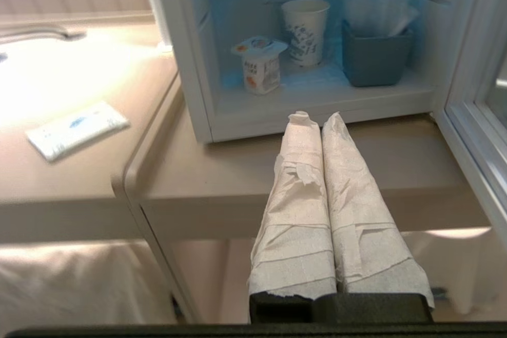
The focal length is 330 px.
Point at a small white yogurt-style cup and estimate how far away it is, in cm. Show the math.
Position in the image: (259, 65)
Edge pixels: (255, 36), (275, 88)
Apparent span = √((275 - 255)² + (88 - 36)²) = 56 px
Actual span ≈ 7.8 cm
Depth = focal length · actual span / apparent span = 330 · 7.8 / 56 = 46.0 cm
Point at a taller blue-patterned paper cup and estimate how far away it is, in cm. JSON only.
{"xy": [305, 31], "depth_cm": 50.3}
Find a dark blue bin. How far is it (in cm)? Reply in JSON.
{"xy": [375, 53], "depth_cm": 44.5}
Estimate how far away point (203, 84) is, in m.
0.414
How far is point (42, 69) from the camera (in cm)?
72.0
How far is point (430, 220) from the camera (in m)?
0.455
